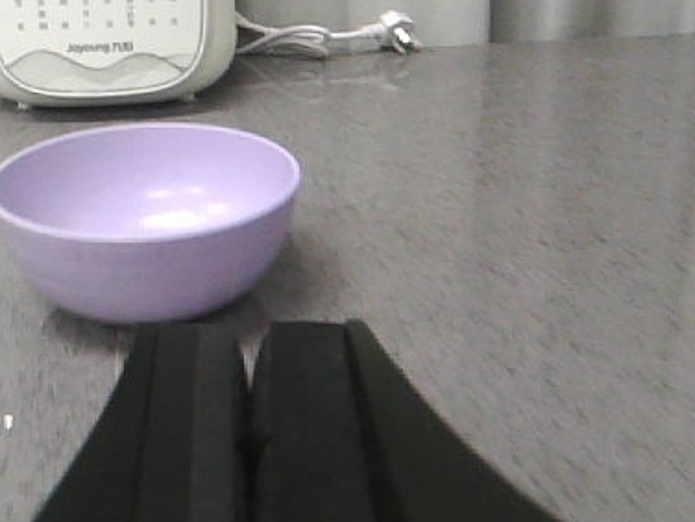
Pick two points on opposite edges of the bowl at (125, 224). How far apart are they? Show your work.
Physical size ≈ 11.3 cm
Endpoints: (3, 234), (291, 211)
Size in the image = √((291 - 3)² + (234 - 211)²) = 289 px
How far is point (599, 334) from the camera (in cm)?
37.5
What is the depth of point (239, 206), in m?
0.429
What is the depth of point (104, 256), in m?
0.337
